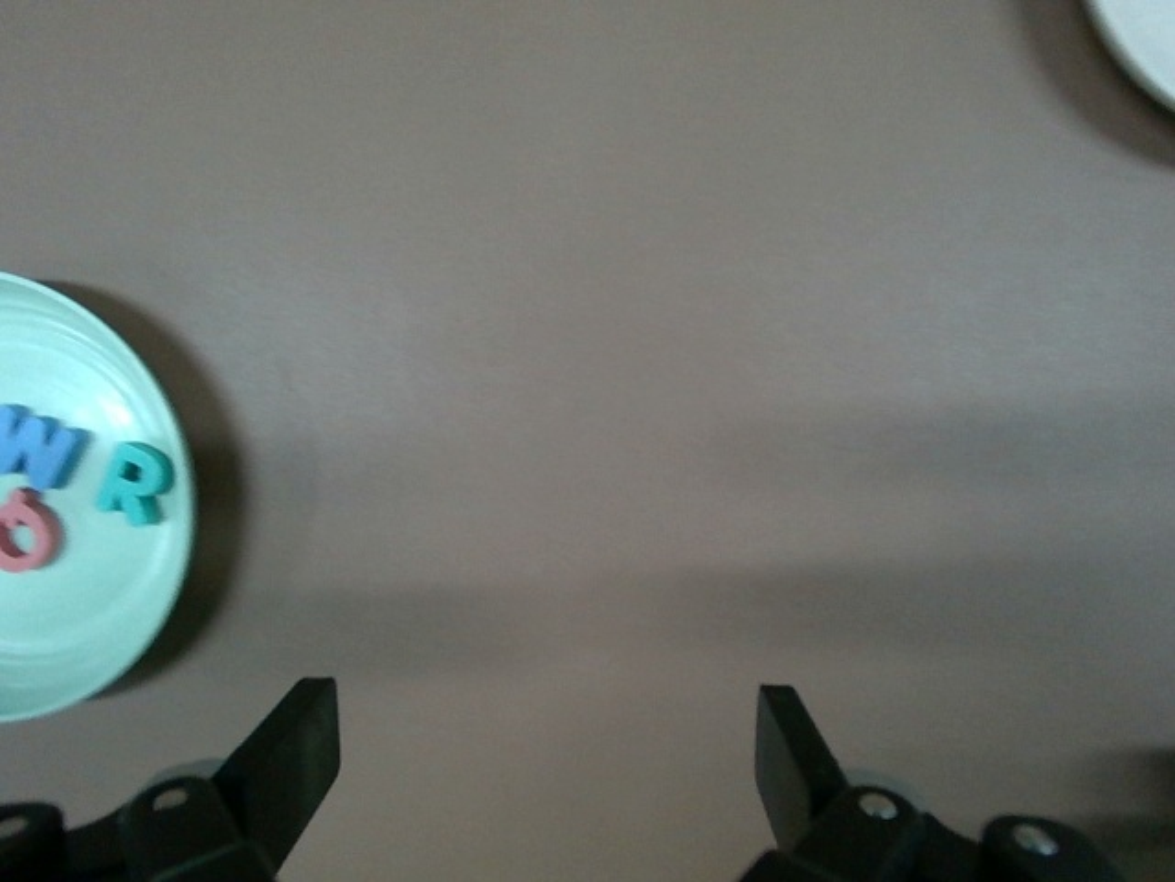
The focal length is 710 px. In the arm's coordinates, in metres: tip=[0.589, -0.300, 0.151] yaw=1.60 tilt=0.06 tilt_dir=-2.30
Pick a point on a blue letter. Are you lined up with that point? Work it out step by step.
Blue letter: at (39, 449)
Spot straight below the gripper: (586, 569)
Error right in the picture ≈ -0.244 m
Error up in the picture ≈ 0.060 m
Picture right, in the arm's axes = (cos(yaw), sin(yaw)) = (cos(1.60), sin(1.60)) = (-0.029, 1.000)
Picture up, in the arm's axes = (-sin(yaw), cos(yaw)) = (-1.000, -0.029)
Move = error right × picture right + error up × picture up = -0.244 × (-0.029, 1.000) + 0.060 × (-1.000, -0.029) = (-0.053, -0.246) m
New position = tip + move = (0.589, -0.300) + (-0.053, -0.246) = (0.536, -0.546) m
Distance to move = √((-0.053)² + (-0.246)²) = 0.252 m
Lined up (within 0.02 m)? 0.252 ≥ 0.02, so no
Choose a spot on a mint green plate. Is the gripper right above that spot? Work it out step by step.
Mint green plate: at (79, 616)
Spot straight below the gripper: (586, 569)
Error right in the picture ≈ -0.235 m
Error up in the picture ≈ -0.018 m
Picture right, in the arm's axes = (cos(yaw), sin(yaw)) = (cos(1.60), sin(1.60)) = (-0.029, 1.000)
Picture up, in the arm's axes = (-sin(yaw), cos(yaw)) = (-1.000, -0.029)
Move = error right × picture right + error up × picture up = -0.235 × (-0.029, 1.000) + (-0.018) × (-1.000, -0.029) = (0.025, -0.234) m
New position = tip + move = (0.589, -0.300) + (0.025, -0.234) = (0.614, -0.534) m
Distance to move = √(0.025² + (-0.234)²) = 0.235 m
Lined up (within 0.02 m)? 0.235 ≥ 0.02, so no
